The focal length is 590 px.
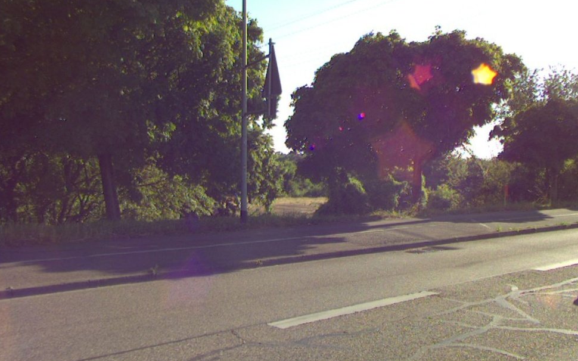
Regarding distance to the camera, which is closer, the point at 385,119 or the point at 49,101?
the point at 49,101

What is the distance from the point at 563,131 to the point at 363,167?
11.7 metres

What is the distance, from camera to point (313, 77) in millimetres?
18924

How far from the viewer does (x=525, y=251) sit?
1185cm

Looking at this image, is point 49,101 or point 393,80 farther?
point 393,80

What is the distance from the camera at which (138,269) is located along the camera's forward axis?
8.43 metres

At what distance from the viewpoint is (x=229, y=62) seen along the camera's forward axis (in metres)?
13.2

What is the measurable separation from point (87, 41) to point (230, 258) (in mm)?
4861

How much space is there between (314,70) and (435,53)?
366 centimetres

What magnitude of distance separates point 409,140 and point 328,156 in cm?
260

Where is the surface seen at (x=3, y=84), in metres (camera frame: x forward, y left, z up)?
(10.43, 5.19, 1.68)

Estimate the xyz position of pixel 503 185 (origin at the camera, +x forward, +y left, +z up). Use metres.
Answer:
(33.51, -11.85, -0.28)

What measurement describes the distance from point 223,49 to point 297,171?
7.75 meters

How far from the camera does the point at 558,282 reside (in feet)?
28.0

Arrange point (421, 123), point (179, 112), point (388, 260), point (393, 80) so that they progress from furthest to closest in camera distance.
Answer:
point (421, 123) > point (393, 80) > point (179, 112) > point (388, 260)

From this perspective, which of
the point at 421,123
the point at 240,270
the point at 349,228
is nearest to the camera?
the point at 240,270

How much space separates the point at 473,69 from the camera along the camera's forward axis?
56.4 ft

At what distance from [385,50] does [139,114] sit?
24.2 feet

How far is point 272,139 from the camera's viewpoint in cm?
3424

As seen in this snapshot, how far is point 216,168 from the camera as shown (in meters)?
14.9

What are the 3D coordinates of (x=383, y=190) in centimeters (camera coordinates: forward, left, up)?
(4524, -708, -71)

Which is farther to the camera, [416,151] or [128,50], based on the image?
[416,151]

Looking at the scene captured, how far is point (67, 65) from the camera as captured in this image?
10.9m
